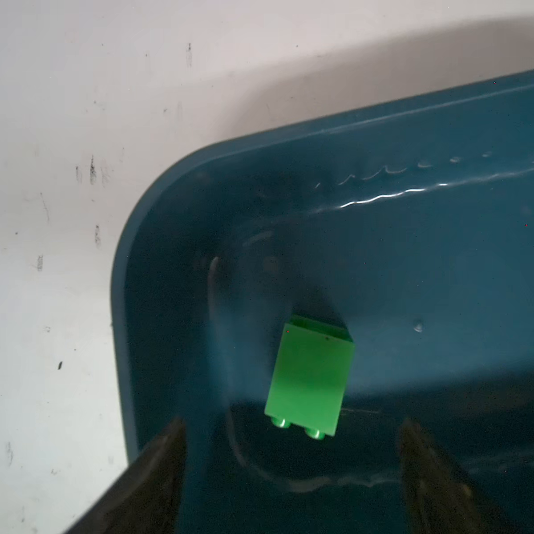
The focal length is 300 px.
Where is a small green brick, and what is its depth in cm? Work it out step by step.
Position in the image: (317, 347)
Opposite edges: (274, 369), (345, 386)
Span in pixels = sqrt((345 - 274)**2 + (386 - 369)**2) = 73 px
Physical span ~ 3.1 cm
Depth = focal length * physical span / span in pixels = 300 * 3.1 / 73 = 12.7 cm
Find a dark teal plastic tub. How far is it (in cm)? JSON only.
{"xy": [492, 221], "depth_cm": 15.6}
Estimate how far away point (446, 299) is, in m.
0.157
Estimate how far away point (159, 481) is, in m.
0.076
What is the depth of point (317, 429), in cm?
13.0
